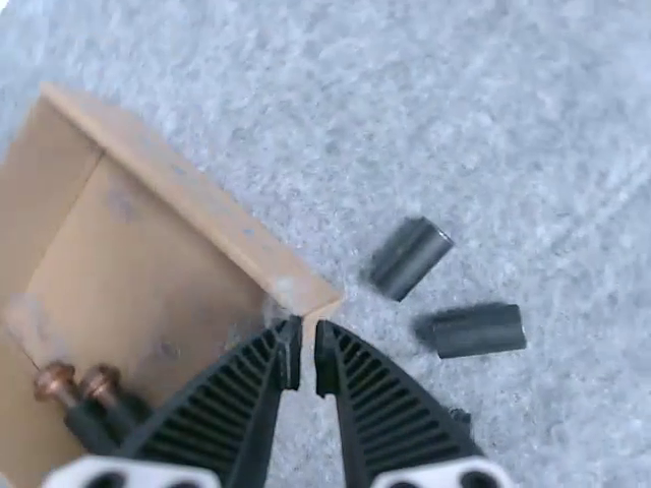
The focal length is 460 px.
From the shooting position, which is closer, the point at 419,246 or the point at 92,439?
the point at 419,246

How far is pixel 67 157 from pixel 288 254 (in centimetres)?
12.8

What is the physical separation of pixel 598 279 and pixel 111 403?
0.24m

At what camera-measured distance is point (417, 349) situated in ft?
0.68

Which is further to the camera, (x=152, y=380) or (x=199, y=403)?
(x=152, y=380)

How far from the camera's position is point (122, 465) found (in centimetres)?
7.3

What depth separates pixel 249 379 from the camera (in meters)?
0.10

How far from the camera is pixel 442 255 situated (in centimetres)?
19.6

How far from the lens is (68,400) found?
244 millimetres

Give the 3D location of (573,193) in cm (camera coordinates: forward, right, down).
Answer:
(18.8, 9.6, -2.1)

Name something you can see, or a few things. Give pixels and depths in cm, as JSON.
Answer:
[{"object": "desk", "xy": [529, 122], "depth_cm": 19.4}, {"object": "cardboard box", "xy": [183, 188], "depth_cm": 20.2}]

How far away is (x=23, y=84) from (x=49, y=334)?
16.0 centimetres

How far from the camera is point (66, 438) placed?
0.779ft

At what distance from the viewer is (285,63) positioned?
0.23 metres

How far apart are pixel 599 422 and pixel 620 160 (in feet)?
0.34

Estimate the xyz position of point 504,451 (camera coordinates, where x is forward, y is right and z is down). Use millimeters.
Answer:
(195, 70, 88)

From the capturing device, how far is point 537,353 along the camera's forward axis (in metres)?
0.19

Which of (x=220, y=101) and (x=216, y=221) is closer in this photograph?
(x=216, y=221)
